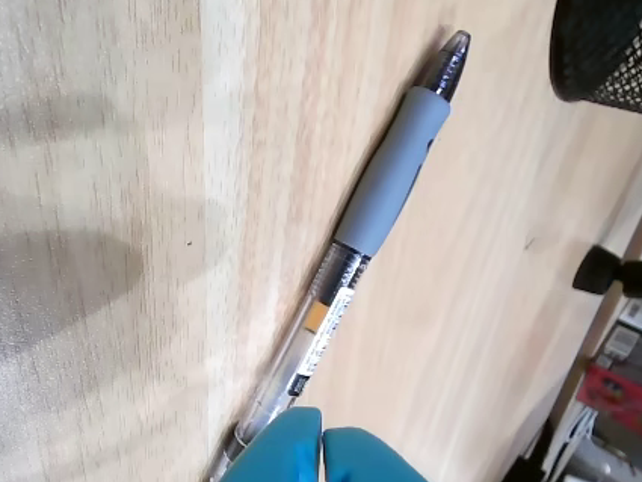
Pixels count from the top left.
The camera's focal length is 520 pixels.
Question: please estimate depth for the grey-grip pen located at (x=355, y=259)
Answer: 12.9 inches.

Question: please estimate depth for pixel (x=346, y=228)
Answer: 12.7 inches.

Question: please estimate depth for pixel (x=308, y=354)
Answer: 12.7 inches.

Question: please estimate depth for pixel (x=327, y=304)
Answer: 12.8 inches.

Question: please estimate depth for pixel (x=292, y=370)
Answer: 12.6 inches.

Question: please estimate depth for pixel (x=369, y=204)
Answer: 12.6 inches.

